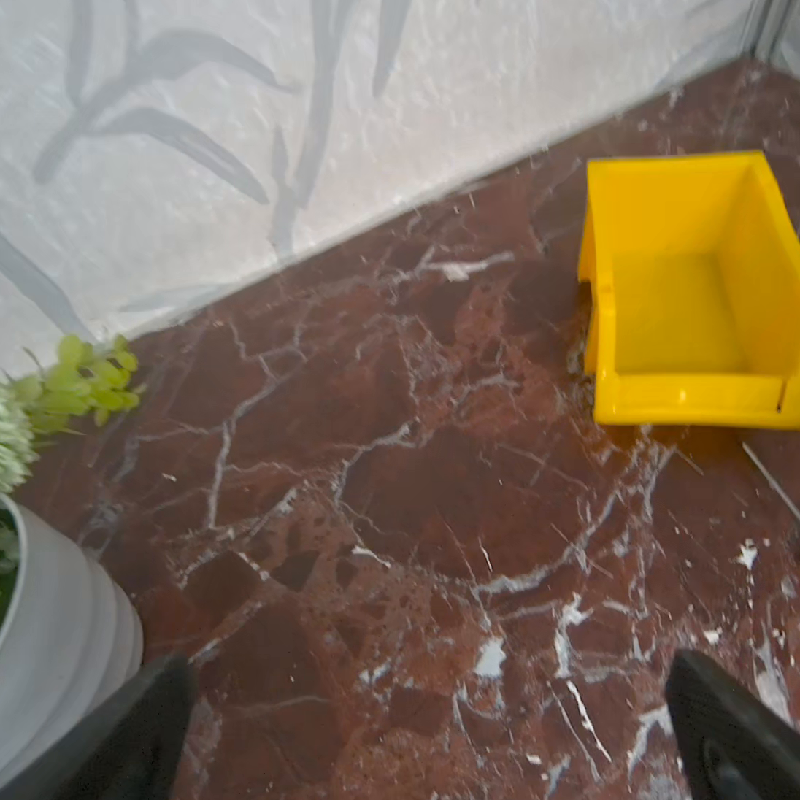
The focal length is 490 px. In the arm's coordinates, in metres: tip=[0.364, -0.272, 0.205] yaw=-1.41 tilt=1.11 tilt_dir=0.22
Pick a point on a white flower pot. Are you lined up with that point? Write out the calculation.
White flower pot: at (64, 653)
Spot straight below the gripper: (478, 747)
Gap right in the image ~ -0.181 m
Gap up in the image ~ 0.031 m
Image right, in the arm's axes = (cos(yaw), sin(yaw)) = (cos(-1.41), sin(-1.41)) = (0.160, -0.987)
Image up, in the arm's axes = (-sin(yaw), cos(yaw)) = (0.987, 0.160)
Move = gap right * image right + gap up * image up = -0.181 * (0.160, -0.987) + 0.031 * (0.987, 0.160) = (0.002, 0.184) m
Target = tip + move = (0.364, -0.272) + (0.002, 0.184) = (0.366, -0.088) m
Distance to move = sqrt(0.002**2 + 0.184**2) = 0.184 m
Lined up (within 0.02 m)? 0.184 >= 0.02, so no
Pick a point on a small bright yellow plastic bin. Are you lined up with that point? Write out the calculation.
Small bright yellow plastic bin: at (712, 306)
Spot straight below the gripper: (478, 747)
Gap right in the image ~ 0.195 m
Gap up in the image ~ 0.257 m
Image right, in the arm's axes = (cos(yaw), sin(yaw)) = (cos(-1.41), sin(-1.41)) = (0.160, -0.987)
Image up, in the arm's axes = (-sin(yaw), cos(yaw)) = (0.987, 0.160)
Move = gap right * image right + gap up * image up = 0.195 * (0.160, -0.987) + 0.257 * (0.987, 0.160) = (0.285, -0.151) m
Target = tip + move = (0.364, -0.272) + (0.285, -0.151) = (0.649, -0.423) m
Distance to move = sqrt(0.285**2 + (-0.151)**2) = 0.323 m
Lined up (within 0.02 m)? 0.323 >= 0.02, so no
